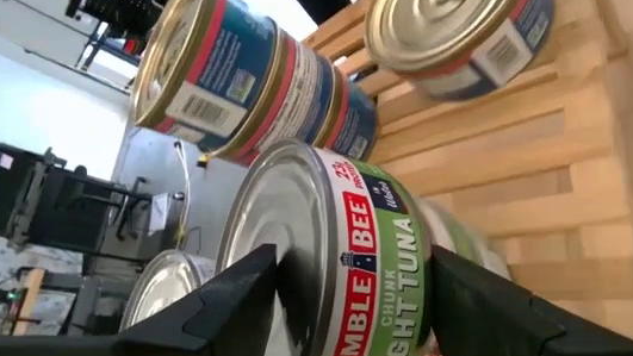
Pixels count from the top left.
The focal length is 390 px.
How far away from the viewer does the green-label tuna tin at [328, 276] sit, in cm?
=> 8.1 centimeters
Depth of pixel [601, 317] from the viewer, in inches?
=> 5.4 inches
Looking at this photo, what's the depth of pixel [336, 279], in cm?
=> 8.2 centimeters
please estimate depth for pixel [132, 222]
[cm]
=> 298.0 centimeters
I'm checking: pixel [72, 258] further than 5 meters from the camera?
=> no
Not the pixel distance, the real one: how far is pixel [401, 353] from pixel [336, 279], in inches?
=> 1.0 inches
